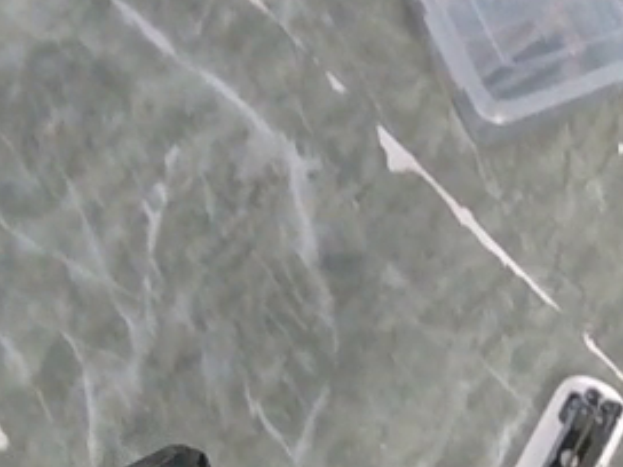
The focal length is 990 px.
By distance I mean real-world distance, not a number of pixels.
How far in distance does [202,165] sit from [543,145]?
0.133m

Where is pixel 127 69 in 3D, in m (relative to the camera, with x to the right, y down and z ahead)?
(-0.067, -0.061, 0.409)

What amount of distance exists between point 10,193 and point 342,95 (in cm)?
12.7

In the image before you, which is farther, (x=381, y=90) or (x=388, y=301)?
(x=381, y=90)

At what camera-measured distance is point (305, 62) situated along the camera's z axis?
0.409m

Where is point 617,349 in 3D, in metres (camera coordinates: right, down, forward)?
(0.118, 0.044, 0.368)

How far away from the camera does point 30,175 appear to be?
39.5 cm

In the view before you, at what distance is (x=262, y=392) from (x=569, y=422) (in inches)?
4.39

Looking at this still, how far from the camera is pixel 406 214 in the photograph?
0.388 meters

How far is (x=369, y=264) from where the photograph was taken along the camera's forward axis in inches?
15.01

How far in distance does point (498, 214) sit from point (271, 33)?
0.114 m

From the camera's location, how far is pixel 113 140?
399 millimetres

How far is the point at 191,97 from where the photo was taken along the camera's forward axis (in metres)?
0.404

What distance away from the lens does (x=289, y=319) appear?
1.230ft

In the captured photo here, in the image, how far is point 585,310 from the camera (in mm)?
373

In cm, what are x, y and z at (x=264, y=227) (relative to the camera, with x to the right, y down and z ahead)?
(-1.6, -0.2, 38.7)

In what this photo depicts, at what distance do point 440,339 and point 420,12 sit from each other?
0.122 meters

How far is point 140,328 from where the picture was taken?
14.76 inches

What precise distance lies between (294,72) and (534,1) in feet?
0.324

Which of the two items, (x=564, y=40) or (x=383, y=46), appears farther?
(x=383, y=46)
